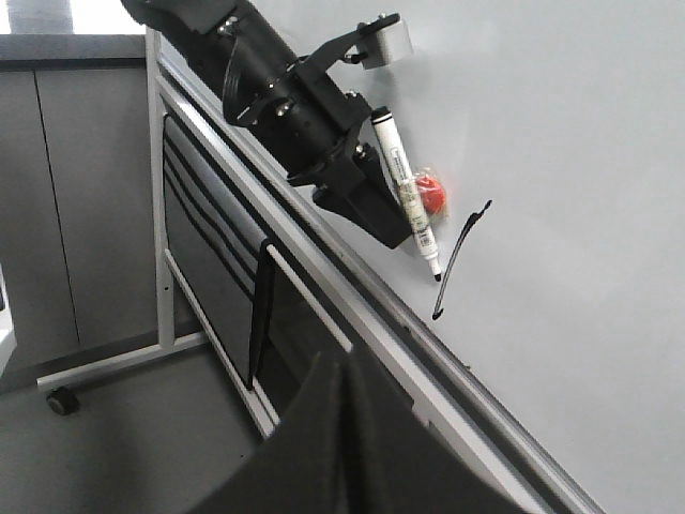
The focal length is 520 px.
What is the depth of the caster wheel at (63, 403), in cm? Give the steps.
Real size ≈ 6.2 cm
Edge pixels: (56, 389), (69, 414)
Size in pixels = √((69 − 56)² + (414 − 389)²) = 28 px
Distance = focal length × real size ÷ size in pixels = 520 × 6.2 ÷ 28 = 115.1 cm
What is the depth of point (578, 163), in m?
0.280
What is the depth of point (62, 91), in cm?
85.0
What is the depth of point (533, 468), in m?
0.350
